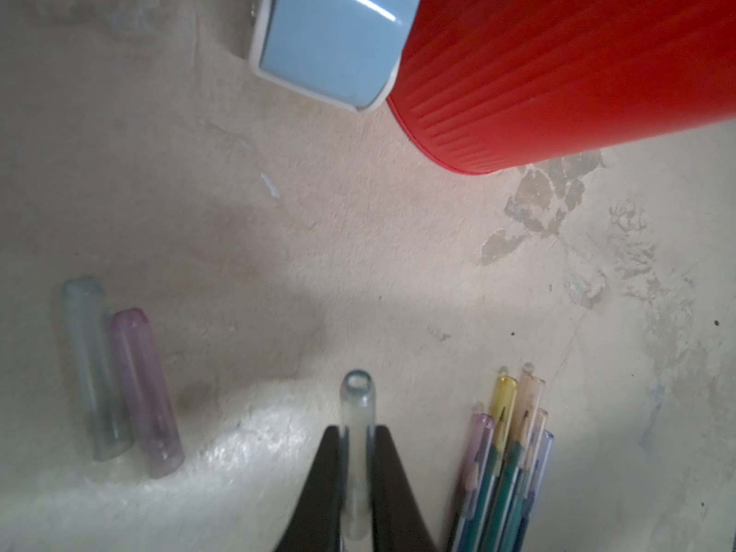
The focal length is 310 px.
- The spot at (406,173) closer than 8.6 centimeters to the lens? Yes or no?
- no
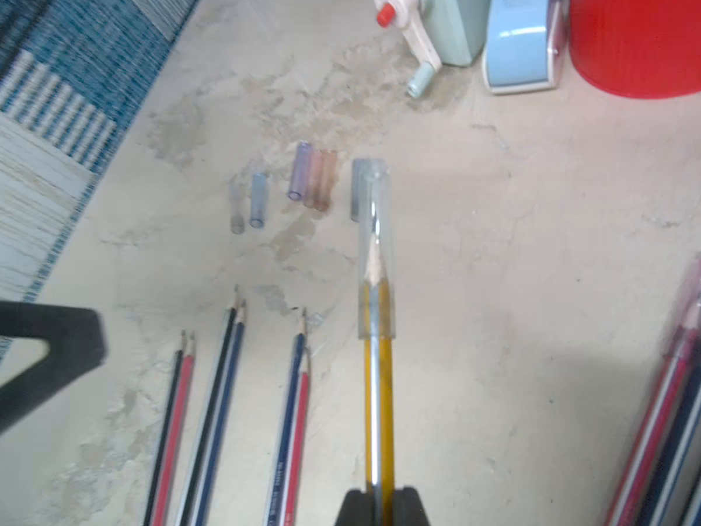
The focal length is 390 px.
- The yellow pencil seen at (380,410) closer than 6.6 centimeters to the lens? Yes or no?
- no
